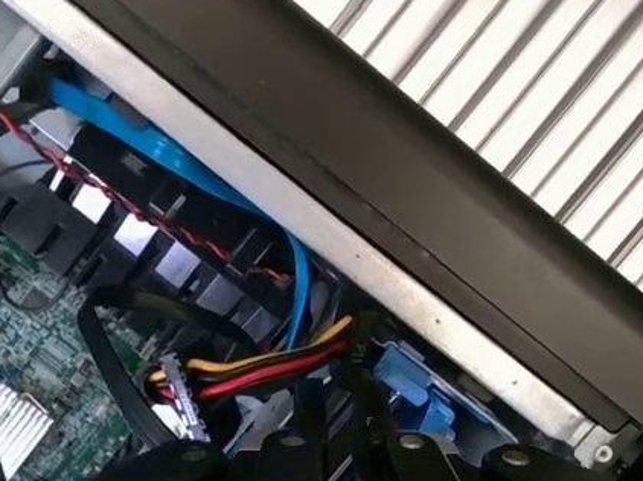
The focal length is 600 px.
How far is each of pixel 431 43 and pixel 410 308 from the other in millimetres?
209

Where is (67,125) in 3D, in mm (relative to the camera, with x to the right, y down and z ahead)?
(-96, -44, 221)

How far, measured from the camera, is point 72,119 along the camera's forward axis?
0.221 meters

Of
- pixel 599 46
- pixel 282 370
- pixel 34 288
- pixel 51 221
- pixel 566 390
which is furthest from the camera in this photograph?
pixel 599 46

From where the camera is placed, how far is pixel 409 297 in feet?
0.538

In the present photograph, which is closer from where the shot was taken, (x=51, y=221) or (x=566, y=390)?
(x=566, y=390)

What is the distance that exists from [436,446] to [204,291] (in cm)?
14.1

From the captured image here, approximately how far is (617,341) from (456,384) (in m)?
0.046

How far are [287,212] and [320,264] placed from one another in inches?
1.52

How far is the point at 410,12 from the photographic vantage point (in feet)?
1.066

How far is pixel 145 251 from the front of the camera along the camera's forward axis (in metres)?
0.232

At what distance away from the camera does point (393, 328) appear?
0.184 metres

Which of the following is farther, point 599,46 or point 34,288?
point 599,46

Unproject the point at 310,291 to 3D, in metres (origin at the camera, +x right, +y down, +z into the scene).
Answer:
(-0.004, 0.019, 0.222)

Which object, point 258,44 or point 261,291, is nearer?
point 258,44

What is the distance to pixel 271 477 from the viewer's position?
94 millimetres

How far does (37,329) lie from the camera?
1.024ft

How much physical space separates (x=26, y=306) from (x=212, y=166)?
0.674ft

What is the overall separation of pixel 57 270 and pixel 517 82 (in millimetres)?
255

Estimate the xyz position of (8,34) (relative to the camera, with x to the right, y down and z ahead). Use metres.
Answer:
(-0.116, -0.077, 0.214)

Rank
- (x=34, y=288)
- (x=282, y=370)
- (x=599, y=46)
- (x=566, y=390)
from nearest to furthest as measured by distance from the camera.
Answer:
(x=282, y=370)
(x=566, y=390)
(x=34, y=288)
(x=599, y=46)

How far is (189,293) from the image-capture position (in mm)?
236

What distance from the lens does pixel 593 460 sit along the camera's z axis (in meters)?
0.174
